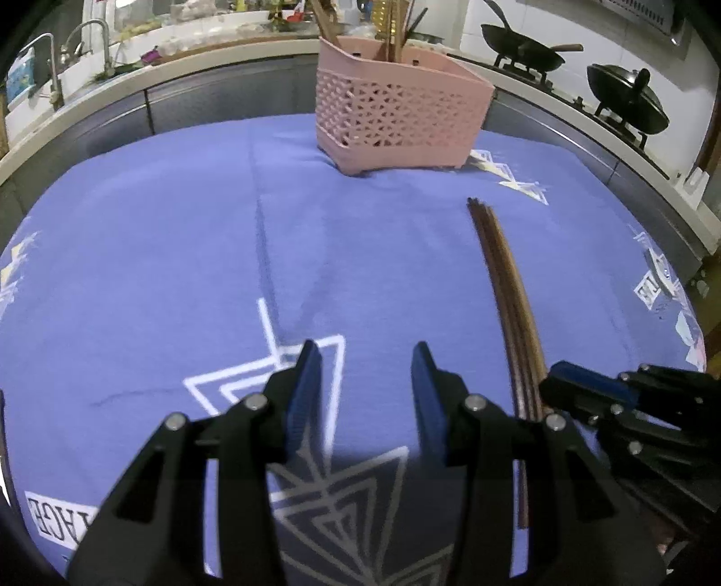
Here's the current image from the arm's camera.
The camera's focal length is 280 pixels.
Guess how far the point at 357,519 is from the lens. I need it in centimetres. No need to be exact. Just the number.
Answer: 9
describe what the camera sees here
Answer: A black gripper is over a blue cloth with white line patterns, with some thin brown sticks and a pink basket on it and a kitchen counter with pans behind.
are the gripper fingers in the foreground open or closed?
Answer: open
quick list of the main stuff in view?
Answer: pink basket, brown sticks, blue cloth, black pans, faucets, stove, robot gripper
